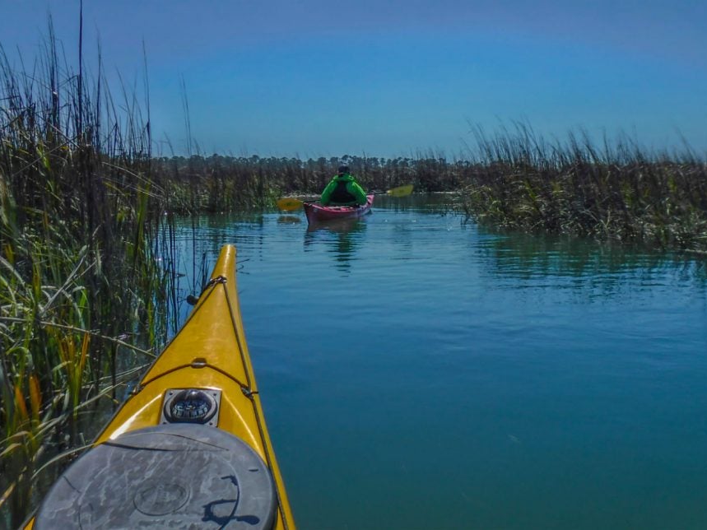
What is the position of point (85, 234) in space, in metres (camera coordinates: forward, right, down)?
(3.76, -1.46, -0.16)

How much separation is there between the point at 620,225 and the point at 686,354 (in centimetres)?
594

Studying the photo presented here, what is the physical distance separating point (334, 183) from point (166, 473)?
557 inches

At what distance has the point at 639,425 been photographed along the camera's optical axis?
3.69 meters

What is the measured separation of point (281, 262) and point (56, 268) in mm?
6105

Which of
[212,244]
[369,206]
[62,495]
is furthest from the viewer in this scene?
[369,206]

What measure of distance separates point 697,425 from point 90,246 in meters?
3.34

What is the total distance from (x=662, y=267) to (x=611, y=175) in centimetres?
316

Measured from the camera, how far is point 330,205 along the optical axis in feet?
53.1

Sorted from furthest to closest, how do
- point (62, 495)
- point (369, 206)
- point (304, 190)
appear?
point (304, 190)
point (369, 206)
point (62, 495)

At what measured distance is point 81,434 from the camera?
124 inches

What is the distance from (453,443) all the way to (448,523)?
753 millimetres

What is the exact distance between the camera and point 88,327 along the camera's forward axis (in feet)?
11.3

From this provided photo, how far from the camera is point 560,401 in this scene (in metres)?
4.05

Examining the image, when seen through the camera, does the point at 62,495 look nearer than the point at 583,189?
Yes

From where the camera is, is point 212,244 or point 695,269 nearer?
point 695,269

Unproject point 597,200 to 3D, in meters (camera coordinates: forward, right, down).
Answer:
(11.16, 3.98, -1.05)

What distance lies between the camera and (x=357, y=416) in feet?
12.8

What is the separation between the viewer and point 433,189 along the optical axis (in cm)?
2631

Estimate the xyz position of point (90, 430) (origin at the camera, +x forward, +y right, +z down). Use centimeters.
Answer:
(331, -126, 80)

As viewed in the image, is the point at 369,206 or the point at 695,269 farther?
the point at 369,206

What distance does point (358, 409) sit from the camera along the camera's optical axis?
401 centimetres

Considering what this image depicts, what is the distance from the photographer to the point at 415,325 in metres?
5.82
